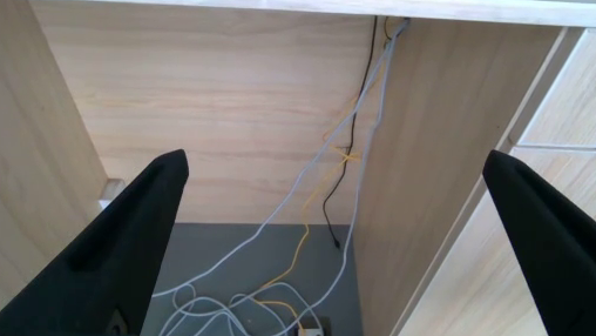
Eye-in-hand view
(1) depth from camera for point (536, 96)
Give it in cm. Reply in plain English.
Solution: That's 36.5 centimeters.
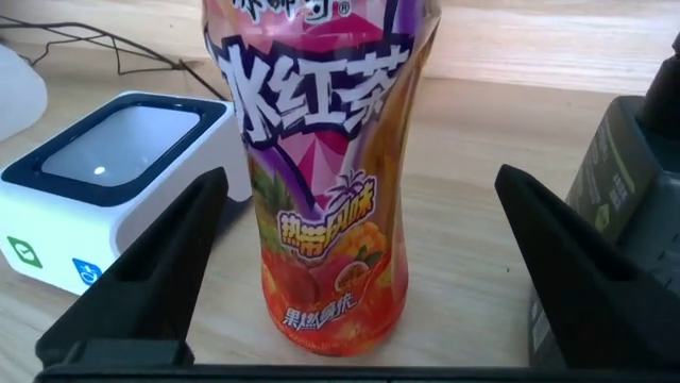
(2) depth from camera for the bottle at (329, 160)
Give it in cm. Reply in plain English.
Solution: That's 8.7 centimeters.
